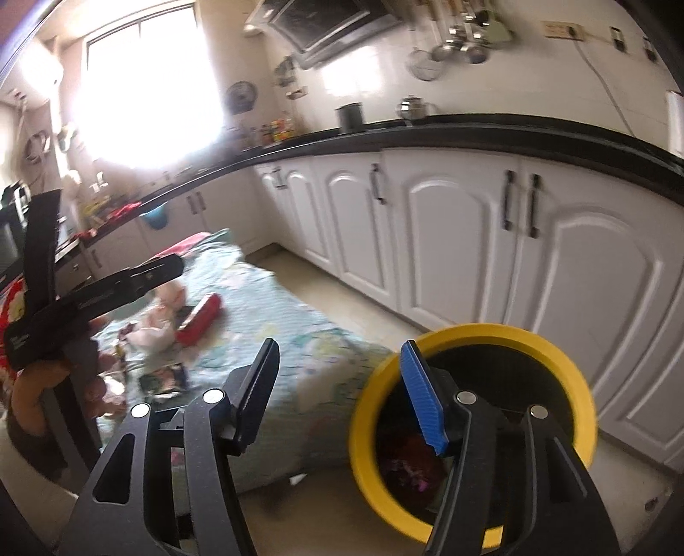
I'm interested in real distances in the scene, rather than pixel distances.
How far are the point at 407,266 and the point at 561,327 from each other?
0.50 metres

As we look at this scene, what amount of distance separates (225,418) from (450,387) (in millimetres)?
78

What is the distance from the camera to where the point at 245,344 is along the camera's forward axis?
11.96 inches

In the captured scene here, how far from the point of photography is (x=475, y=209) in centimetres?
51.7

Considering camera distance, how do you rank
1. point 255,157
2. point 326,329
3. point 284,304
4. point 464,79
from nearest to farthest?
point 326,329 < point 284,304 < point 464,79 < point 255,157

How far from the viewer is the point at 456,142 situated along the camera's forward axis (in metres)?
0.46

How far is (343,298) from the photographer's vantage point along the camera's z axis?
4.248 ft

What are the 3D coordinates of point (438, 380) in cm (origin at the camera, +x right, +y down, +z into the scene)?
(3.7, 3.7, 8.8)

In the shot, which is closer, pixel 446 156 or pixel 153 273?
pixel 153 273

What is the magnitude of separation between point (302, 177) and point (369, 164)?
0.47 meters

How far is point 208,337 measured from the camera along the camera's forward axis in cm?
32.7

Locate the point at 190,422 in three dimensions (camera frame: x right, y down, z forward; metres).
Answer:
(-0.045, 0.043, 0.061)

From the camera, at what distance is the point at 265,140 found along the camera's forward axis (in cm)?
193.6

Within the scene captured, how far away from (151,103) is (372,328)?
2.40 m

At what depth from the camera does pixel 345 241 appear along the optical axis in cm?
106.6

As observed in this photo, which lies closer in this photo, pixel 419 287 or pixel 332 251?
pixel 419 287

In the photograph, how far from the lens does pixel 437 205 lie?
601 millimetres

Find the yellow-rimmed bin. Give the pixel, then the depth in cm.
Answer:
(523, 378), 26.7 cm
